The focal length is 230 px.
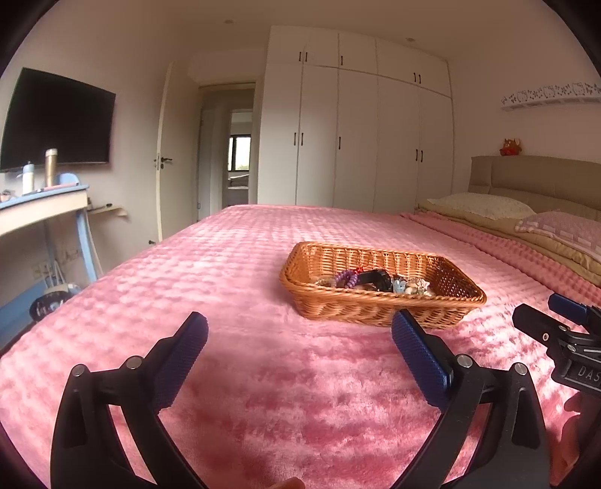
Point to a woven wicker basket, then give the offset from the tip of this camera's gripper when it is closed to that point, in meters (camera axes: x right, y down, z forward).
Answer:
(379, 308), offset (0.096, 0.036, 0.130)

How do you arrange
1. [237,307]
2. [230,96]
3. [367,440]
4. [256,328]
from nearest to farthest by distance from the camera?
[367,440]
[256,328]
[237,307]
[230,96]

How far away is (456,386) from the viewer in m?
0.05

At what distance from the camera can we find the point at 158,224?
6.314ft

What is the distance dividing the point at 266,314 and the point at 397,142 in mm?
2281

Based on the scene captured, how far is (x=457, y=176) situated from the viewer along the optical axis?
2.01 m

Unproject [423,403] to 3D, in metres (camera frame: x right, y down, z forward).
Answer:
(0.112, 0.141, 0.154)

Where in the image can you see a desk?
(41, 205)

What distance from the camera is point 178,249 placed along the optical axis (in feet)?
1.70

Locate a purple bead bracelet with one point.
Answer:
(347, 279)

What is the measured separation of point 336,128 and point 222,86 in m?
1.66

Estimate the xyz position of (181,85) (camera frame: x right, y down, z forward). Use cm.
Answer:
(-128.5, -177.3, 179.7)

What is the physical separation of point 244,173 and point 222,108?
1.37m

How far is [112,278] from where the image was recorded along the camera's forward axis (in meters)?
0.34

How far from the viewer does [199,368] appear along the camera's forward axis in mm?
187

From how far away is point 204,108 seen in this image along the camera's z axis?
10.309 feet

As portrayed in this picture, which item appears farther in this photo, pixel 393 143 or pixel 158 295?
pixel 393 143

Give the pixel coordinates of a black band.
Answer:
(375, 279)

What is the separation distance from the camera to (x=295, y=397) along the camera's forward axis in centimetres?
17.0

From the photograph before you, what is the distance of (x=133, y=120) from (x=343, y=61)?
2.03 metres

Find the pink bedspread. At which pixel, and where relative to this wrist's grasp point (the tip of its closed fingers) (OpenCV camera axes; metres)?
[233,271], offset (-0.125, 0.007, 0.288)

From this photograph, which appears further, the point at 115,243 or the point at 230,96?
the point at 230,96
